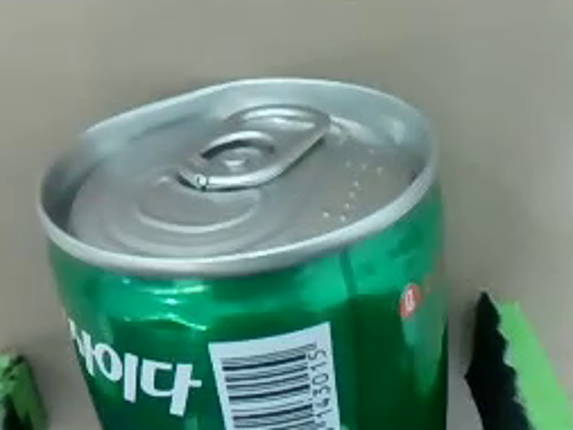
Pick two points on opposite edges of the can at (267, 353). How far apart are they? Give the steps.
Actual span ~ 5.5 cm
Endpoints: (82, 367), (448, 340)
Apparent span = sqrt((448 - 82)**2 + (367 - 340)**2) = 367 px
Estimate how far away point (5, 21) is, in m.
0.122
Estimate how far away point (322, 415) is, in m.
0.106
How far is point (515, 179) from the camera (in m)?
0.137
